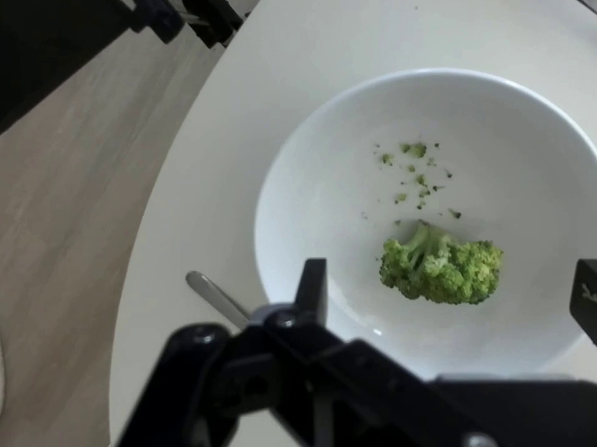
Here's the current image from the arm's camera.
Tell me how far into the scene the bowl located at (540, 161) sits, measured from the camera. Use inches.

9.3 inches

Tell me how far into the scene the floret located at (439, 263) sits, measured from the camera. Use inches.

10.2 inches

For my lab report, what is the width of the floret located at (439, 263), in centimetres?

4.1 centimetres

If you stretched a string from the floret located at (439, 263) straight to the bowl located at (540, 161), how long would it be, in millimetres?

76 millimetres

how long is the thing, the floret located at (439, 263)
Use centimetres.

7.0 centimetres

